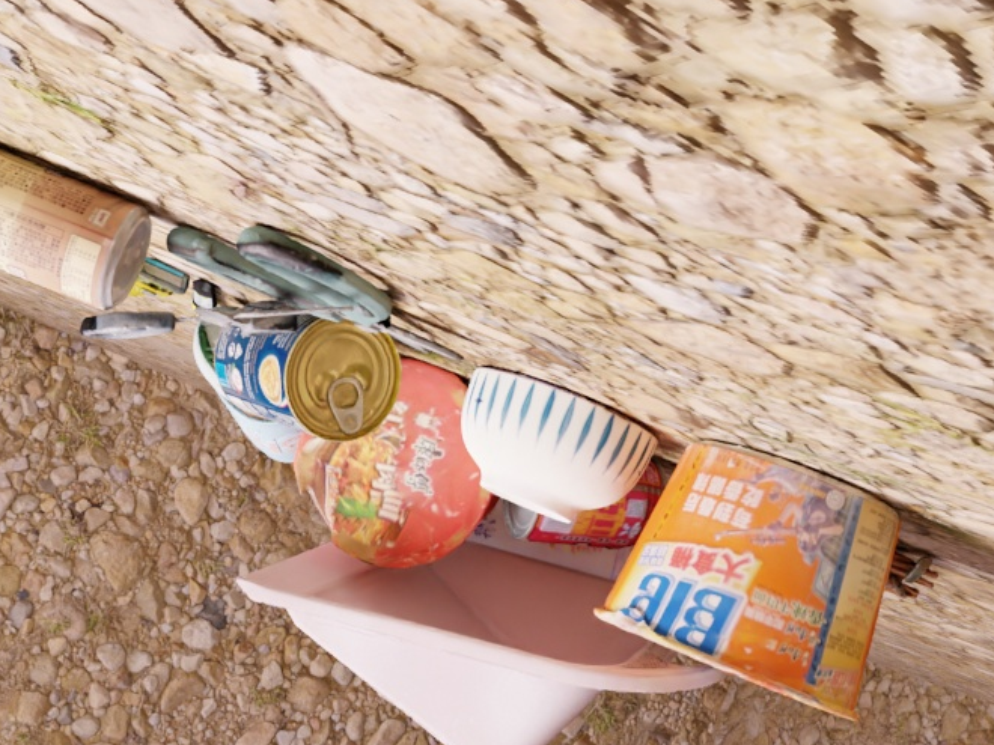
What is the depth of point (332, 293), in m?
0.688
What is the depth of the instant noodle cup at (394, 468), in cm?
95.2
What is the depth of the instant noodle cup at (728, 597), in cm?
75.1
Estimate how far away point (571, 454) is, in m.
0.785
